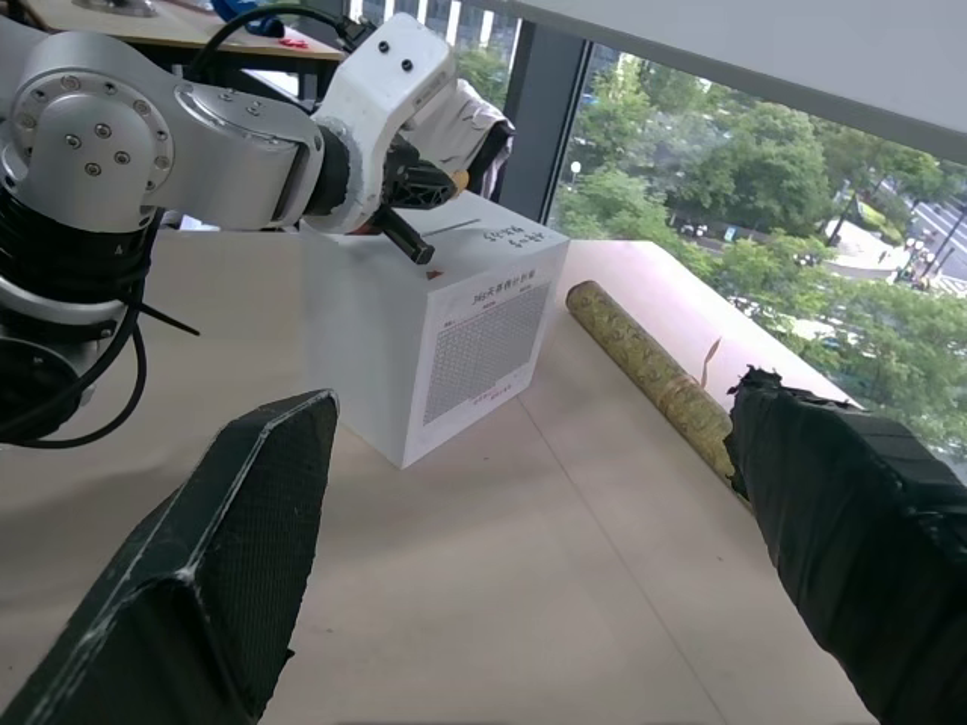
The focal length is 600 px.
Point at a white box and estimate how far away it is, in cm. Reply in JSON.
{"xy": [417, 354], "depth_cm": 36.2}
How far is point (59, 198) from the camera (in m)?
0.228
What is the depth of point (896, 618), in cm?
6.5
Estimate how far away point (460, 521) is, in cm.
39.4
